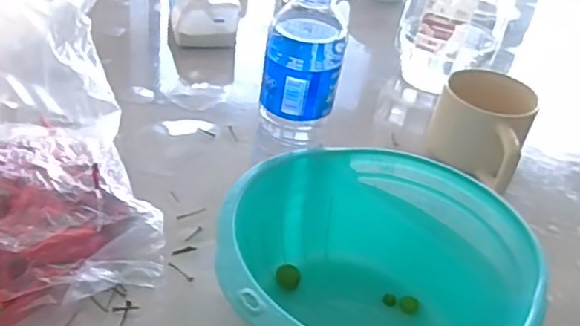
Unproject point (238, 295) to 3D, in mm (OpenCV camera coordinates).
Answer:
(-32, 80, 355)

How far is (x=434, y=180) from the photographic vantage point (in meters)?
0.488

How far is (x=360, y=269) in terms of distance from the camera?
0.515 metres

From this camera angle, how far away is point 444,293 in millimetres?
487

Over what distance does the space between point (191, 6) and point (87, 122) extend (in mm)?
255

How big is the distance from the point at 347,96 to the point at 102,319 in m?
0.607

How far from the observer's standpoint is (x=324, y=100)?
0.488 m

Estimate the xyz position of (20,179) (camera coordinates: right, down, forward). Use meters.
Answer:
(-0.220, 0.013, 0.457)

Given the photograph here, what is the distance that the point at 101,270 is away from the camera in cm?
41.2

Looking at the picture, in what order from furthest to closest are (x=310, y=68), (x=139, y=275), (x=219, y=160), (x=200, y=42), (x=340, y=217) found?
1. (x=200, y=42)
2. (x=219, y=160)
3. (x=340, y=217)
4. (x=310, y=68)
5. (x=139, y=275)

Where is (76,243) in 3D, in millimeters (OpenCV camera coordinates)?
(-177, 67, 468)

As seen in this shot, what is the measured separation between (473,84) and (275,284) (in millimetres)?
315

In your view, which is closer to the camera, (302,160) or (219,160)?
(302,160)

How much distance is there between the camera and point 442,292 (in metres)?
0.488

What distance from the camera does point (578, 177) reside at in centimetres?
69.1

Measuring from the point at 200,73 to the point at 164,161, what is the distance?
234 mm

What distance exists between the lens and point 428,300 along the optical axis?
0.492m

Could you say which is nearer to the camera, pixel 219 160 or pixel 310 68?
pixel 310 68

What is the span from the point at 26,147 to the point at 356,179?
0.293 m

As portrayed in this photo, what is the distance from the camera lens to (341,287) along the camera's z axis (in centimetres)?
50.8

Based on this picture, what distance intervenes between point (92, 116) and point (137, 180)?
0.123 metres

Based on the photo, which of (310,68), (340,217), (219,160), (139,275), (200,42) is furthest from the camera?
(200,42)

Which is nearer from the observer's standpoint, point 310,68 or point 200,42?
point 310,68
